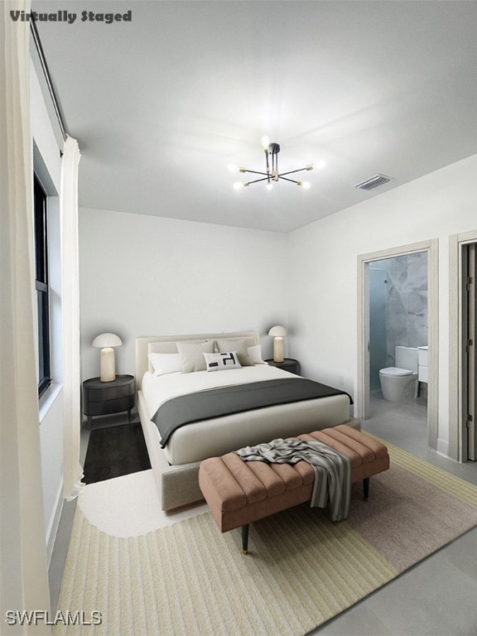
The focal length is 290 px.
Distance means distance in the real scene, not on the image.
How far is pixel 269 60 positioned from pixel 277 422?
95.5 inches

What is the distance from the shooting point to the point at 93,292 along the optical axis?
3816 millimetres

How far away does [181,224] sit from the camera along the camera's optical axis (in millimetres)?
4312

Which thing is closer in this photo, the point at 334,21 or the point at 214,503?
the point at 334,21

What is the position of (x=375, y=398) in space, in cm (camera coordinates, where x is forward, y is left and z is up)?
(460, -217, -128)

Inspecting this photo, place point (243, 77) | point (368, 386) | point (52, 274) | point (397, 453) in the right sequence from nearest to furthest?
1. point (243, 77)
2. point (52, 274)
3. point (397, 453)
4. point (368, 386)

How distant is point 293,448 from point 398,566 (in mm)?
824

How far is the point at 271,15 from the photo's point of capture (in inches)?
51.6

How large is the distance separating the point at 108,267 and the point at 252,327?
2.37 metres

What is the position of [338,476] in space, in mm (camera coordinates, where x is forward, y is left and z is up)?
(1913, -656, -1042)

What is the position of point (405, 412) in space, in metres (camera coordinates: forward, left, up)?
(3.95, -2.26, -1.29)

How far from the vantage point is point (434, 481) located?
2.42 meters

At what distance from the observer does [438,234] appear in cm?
284

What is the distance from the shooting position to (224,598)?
1468 millimetres

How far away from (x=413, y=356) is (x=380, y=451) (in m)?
3.13

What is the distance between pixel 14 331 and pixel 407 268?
5.52m

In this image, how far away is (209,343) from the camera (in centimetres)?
401

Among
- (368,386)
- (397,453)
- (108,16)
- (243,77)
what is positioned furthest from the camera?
(368,386)

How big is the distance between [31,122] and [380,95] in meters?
2.02

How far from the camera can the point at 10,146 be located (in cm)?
93

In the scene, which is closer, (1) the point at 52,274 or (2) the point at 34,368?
(2) the point at 34,368

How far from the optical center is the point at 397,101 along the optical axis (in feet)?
6.12

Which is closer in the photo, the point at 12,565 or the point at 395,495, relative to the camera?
the point at 12,565
